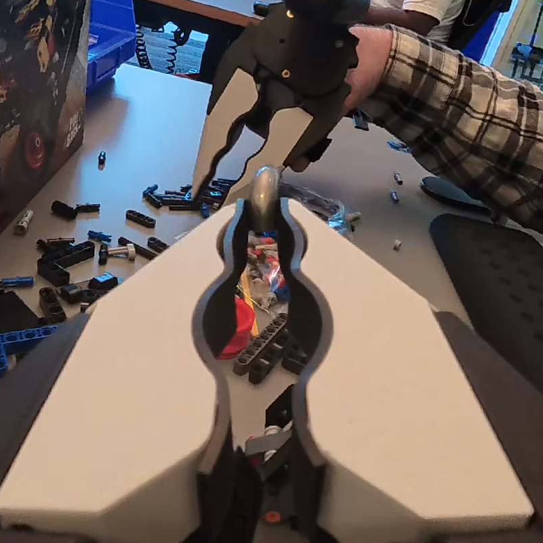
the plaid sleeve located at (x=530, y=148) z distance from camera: 43.2 cm.
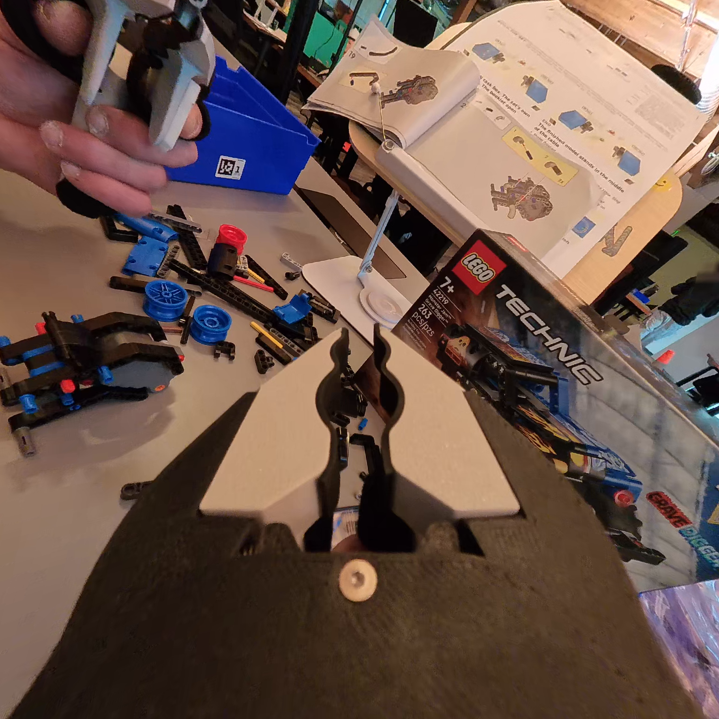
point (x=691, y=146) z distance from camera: 434.4 cm.
